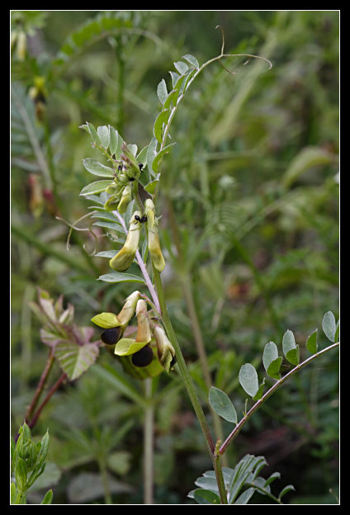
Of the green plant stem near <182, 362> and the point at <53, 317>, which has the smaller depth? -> the green plant stem near <182, 362>
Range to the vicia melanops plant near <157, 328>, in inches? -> 10.3 inches
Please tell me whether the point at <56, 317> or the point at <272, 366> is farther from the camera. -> the point at <56, 317>
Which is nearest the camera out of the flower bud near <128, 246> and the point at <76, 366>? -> the flower bud near <128, 246>
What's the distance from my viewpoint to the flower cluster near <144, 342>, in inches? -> 10.1 inches
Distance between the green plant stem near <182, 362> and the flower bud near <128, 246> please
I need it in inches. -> 1.6 inches
